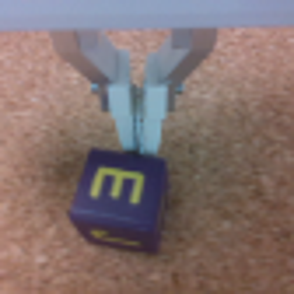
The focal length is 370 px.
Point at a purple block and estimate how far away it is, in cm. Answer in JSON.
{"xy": [120, 201], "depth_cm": 15.0}
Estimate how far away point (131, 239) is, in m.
0.159
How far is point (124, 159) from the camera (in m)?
0.183
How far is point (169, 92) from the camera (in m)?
0.199
